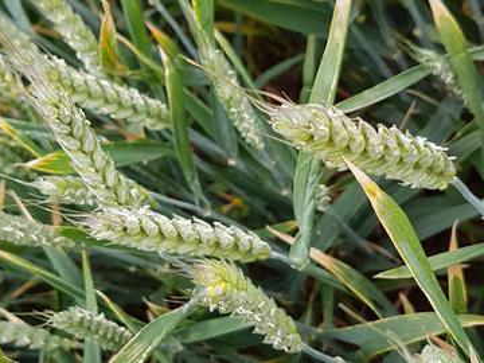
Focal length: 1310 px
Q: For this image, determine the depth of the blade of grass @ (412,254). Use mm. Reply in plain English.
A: The estimated depth of the blade of grass @ (412,254) from the camera is 524mm.
